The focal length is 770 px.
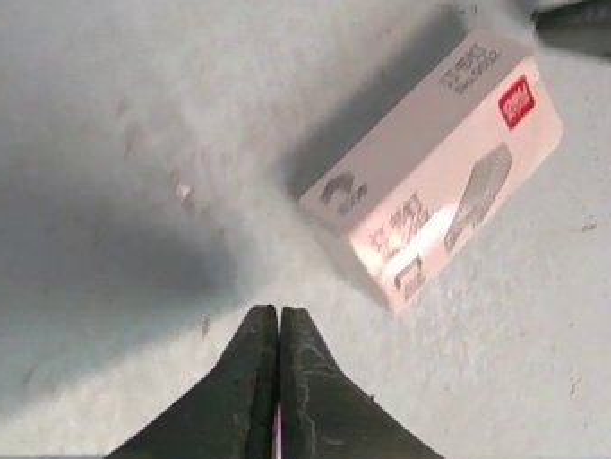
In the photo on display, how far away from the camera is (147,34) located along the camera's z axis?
4.92 inches

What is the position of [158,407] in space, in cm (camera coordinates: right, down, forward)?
(-3.0, 3.6, 15.5)

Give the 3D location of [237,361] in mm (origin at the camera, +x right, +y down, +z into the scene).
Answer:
(-10, 19, 111)

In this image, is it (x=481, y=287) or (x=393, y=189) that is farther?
(x=481, y=287)

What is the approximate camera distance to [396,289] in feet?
0.509

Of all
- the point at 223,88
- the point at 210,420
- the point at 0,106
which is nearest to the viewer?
the point at 210,420

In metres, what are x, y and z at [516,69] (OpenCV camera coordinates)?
(0.041, -0.031, 0.152)

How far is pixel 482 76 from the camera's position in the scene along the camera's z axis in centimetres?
15.4

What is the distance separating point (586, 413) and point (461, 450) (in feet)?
0.203

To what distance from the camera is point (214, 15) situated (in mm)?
131

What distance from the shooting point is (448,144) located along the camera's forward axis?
0.489ft

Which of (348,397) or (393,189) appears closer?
(348,397)

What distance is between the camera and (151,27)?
0.125 meters

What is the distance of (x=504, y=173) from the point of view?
6.32 inches

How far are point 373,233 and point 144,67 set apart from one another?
52mm

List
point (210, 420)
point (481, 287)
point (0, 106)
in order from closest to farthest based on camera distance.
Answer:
1. point (210, 420)
2. point (0, 106)
3. point (481, 287)

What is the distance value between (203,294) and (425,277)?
46 millimetres

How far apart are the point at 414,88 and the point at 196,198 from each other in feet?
0.166

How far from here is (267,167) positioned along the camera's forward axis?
0.149 metres

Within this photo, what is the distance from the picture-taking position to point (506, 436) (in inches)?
9.37

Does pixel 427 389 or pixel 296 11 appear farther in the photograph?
pixel 427 389

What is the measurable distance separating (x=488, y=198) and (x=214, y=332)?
0.206 feet

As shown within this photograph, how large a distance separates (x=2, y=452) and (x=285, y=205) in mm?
70
